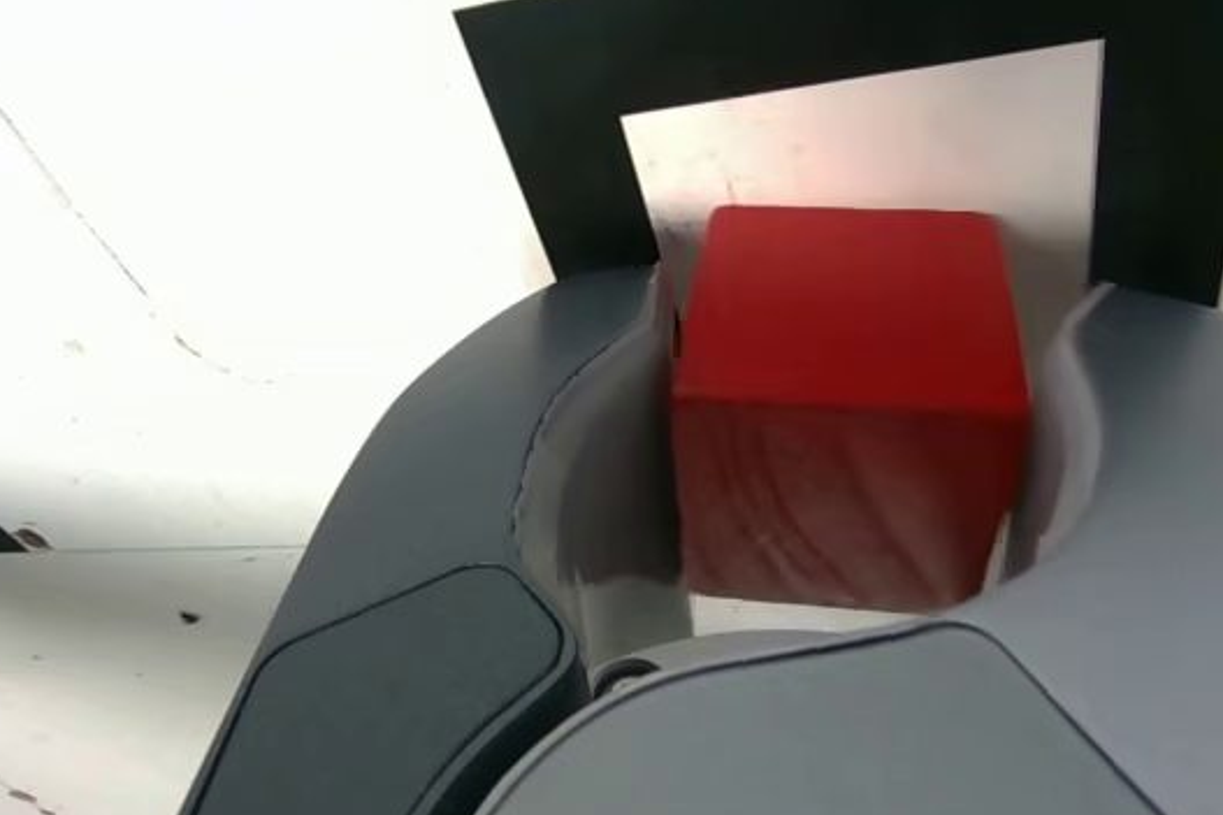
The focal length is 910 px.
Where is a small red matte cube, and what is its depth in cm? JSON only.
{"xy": [850, 391], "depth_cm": 10.3}
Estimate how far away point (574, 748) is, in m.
0.06
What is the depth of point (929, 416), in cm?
10.0
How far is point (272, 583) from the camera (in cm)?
22.3
